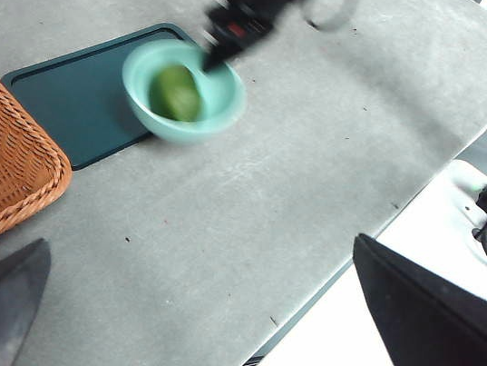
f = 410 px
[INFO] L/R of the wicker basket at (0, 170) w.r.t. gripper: left
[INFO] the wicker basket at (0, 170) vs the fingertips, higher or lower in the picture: higher
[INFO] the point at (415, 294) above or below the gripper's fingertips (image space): below
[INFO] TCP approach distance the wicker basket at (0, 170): 27.5 centimetres
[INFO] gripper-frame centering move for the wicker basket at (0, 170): left: 20.4 centimetres, down: 9.4 centimetres
